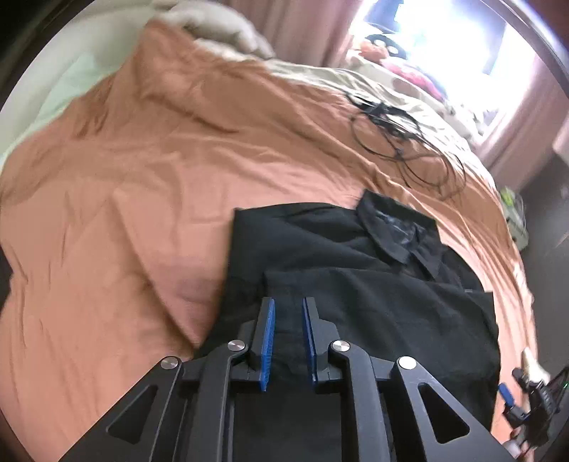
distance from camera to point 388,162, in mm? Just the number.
461
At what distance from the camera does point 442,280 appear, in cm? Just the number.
31.6
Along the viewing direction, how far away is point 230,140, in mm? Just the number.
381
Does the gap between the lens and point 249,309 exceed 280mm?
nope
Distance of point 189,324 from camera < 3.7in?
nope
